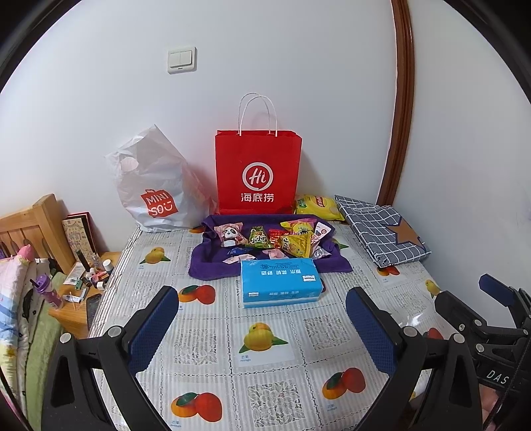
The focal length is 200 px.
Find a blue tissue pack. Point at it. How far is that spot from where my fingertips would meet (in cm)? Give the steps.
Where the fingertips would meet: pixel (261, 283), depth ≈ 13.1 cm
Blue tissue pack: pixel (281, 282), depth ≈ 37.7 cm
Forward = object depth − fingertip depth = 37.7 − 13.1 = 24.6 cm
Right of the fingertips ≈ 3.8 cm
Down from the fingertips ≈ 6.3 cm
Straight-line distance = √(forward² + right² + down²) = √(24.6² + 3.8² + 6.3²) = 25.7 cm
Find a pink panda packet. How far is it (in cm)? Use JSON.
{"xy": [229, 236], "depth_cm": 50.2}
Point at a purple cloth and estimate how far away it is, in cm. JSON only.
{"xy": [212, 265], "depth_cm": 43.5}
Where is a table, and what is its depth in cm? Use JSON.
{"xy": [265, 332], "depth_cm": 34.7}
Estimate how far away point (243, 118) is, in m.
0.567
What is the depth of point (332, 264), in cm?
47.0
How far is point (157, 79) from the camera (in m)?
0.437
